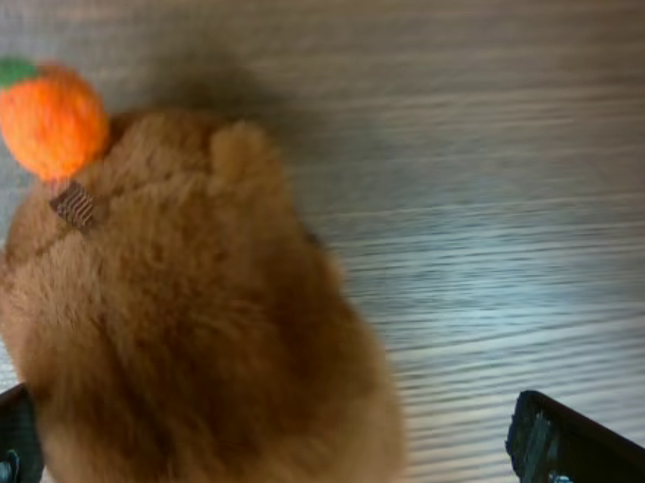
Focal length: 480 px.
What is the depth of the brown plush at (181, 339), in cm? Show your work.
Physical size ≈ 6.3 cm
Opposite edges: (36, 404), (336, 271)
Size in the image = √((336 - 36)² + (404 - 271)²) = 328 px
Depth = focal length × physical size / size in the image = 480 × 6.3 / 328 = 9.2 cm
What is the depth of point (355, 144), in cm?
14.3
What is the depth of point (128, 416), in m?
0.082
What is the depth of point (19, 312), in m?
0.090
